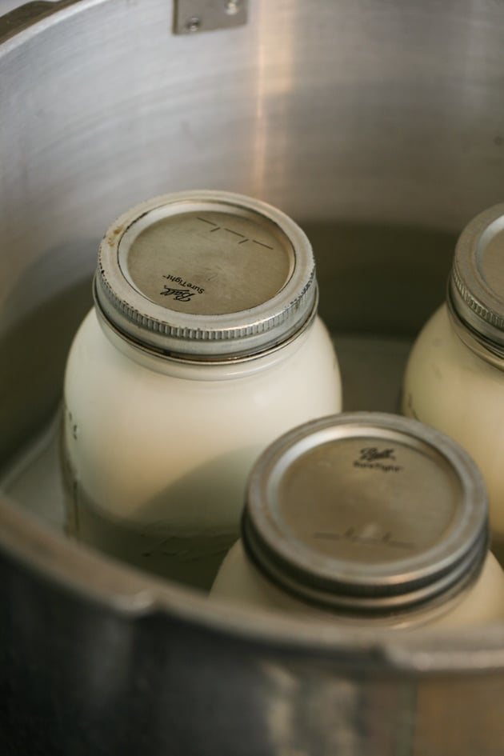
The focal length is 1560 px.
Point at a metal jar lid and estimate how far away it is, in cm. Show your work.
Pixel: (367, 513)
Opposite edges: (247, 503), (487, 522)
Span in pixels = √((487 − 247)² + (522 − 503)²) = 241 px
Actual span ≈ 8.7 cm
Distance from the camera = focal length × actual span ÷ span in pixels = 1560 × 8.7 ÷ 241 = 56.3 cm
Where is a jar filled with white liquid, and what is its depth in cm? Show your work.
Pixel: (190, 377)
Opposite edges: (135, 562), (241, 198)
Span in pixels = √((241 − 135)² + (562 − 198)²) = 379 px
Actual span ≈ 15.5 cm
Distance from the camera = focal length × actual span ÷ span in pixels = 1560 × 15.5 ÷ 379 = 63.8 cm
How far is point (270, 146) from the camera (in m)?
0.775
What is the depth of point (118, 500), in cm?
64.4
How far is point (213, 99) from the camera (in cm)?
75.1
